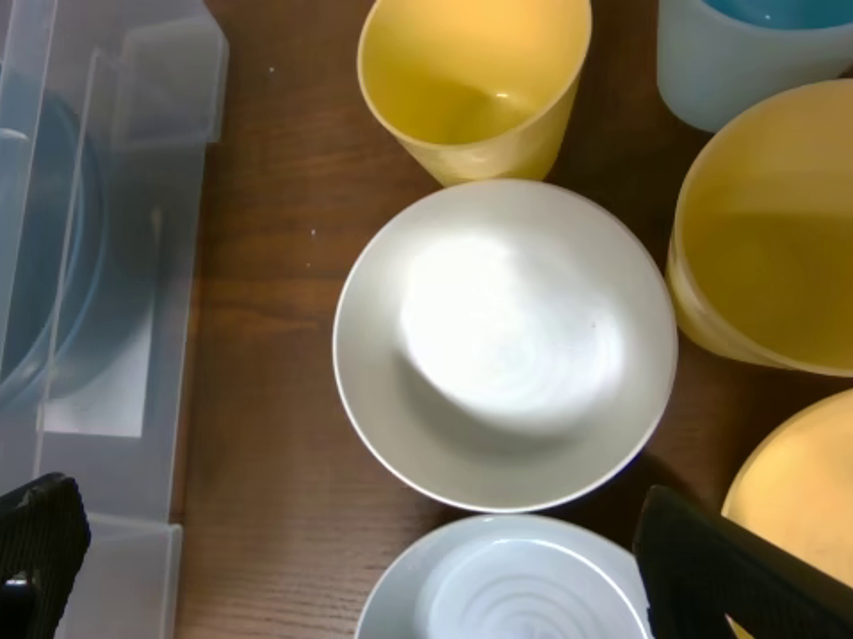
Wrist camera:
Query: Swinging the camera left or right: which one points it more at the yellow bowl near (827, 497)?
Result: right
Query: To grab the yellow bowl near (827, 497), should the gripper move toward the right or left side of the image?
Result: right
Query: Relative to the yellow cup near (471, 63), does the gripper go away from or toward it when sliding slightly right in the camera's view?
Result: toward
Query: Would telling the robot to swing its gripper leftward in the camera frame send it toward it or away from it, with respect to the yellow cup?
Result: away from it
